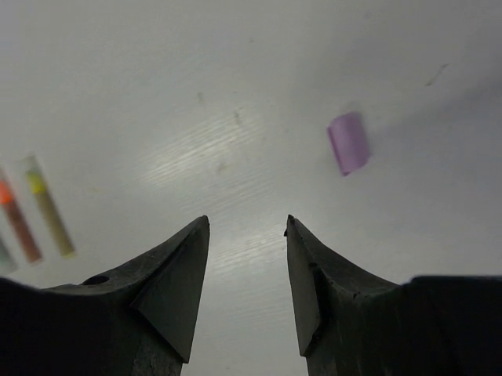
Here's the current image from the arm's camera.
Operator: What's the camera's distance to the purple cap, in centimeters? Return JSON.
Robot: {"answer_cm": 23.4}
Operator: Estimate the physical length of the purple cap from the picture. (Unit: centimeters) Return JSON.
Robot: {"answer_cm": 4.1}
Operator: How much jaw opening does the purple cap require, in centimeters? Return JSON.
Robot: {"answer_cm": 2.6}
